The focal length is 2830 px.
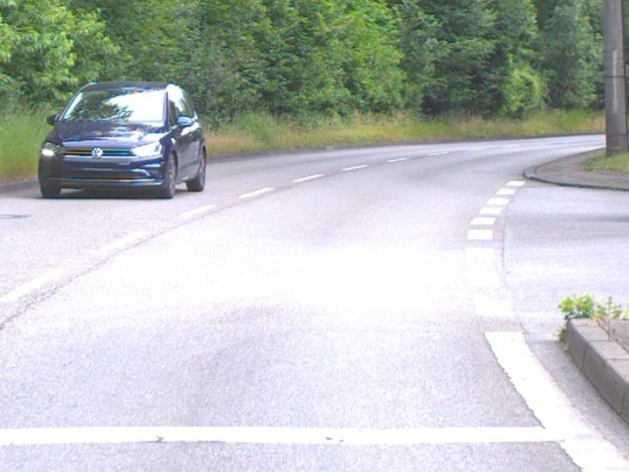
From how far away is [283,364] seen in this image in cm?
1623

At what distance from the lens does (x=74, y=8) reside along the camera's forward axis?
44981mm

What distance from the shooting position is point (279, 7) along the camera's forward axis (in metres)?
67.0

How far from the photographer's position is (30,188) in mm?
39398

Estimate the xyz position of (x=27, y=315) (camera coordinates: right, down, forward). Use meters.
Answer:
(-1.93, 0.53, 19.01)

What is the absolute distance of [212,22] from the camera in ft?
208

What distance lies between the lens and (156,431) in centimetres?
1314

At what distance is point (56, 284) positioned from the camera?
2218cm

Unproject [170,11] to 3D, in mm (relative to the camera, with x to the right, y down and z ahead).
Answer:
(-2721, -4231, 53535)

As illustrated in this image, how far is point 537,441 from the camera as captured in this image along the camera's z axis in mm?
12697

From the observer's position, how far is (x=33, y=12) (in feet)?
145
